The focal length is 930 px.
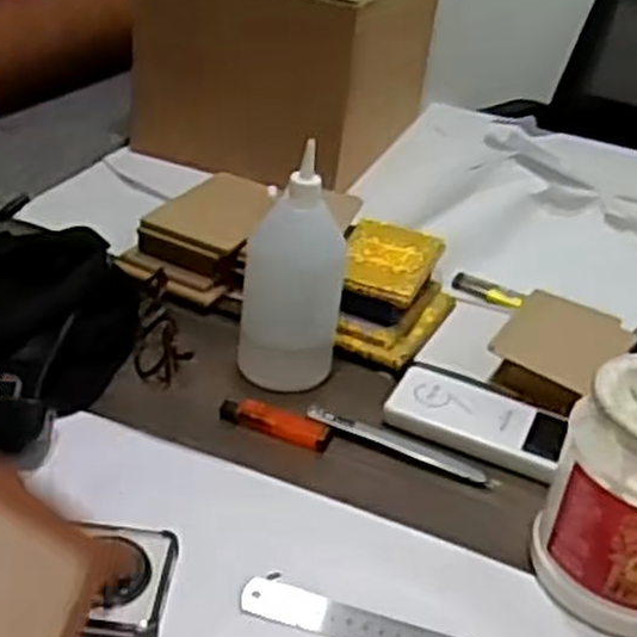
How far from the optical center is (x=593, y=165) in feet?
3.986

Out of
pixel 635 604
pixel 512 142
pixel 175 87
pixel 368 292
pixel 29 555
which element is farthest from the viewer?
pixel 512 142

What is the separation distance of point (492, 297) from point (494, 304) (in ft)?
0.034

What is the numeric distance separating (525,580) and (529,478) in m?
0.094

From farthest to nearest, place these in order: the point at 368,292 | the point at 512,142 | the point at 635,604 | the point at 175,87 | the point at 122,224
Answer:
the point at 512,142, the point at 175,87, the point at 122,224, the point at 368,292, the point at 635,604

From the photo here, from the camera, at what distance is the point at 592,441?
550 mm

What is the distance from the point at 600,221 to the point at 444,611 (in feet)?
1.916

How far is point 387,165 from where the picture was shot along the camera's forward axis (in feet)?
3.738

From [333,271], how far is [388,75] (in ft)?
1.525

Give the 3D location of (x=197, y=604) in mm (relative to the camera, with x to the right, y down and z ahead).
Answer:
(-73, 172, 567)

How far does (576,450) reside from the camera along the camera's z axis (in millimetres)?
562

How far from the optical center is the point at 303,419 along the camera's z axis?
0.716 meters

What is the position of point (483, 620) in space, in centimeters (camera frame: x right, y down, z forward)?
(10.1, 18.5, 57.7)

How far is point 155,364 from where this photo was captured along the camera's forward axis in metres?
0.762

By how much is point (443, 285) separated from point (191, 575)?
0.418m

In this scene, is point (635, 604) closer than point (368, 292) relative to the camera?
Yes

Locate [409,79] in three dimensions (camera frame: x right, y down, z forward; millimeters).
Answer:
(121, -317, 1222)

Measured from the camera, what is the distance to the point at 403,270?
0.816 metres

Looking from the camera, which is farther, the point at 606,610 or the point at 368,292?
the point at 368,292

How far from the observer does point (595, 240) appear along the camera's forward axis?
101.7 centimetres

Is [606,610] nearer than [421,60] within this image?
Yes

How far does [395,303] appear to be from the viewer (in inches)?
31.07

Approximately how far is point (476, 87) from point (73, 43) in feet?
3.077
